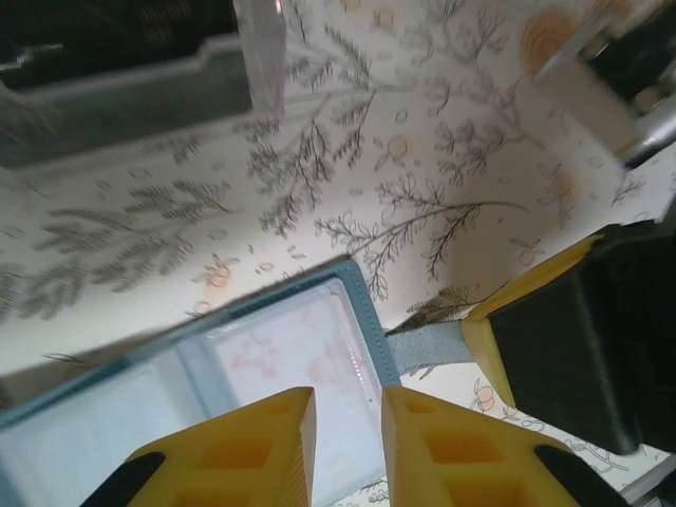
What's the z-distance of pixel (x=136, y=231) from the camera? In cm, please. 15.8
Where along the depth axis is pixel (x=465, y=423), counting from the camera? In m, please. 0.071
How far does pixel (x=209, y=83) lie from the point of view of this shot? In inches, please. 5.2
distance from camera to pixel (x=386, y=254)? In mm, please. 188
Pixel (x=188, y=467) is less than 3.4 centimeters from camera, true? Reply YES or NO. NO
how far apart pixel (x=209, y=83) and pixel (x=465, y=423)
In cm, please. 12.3
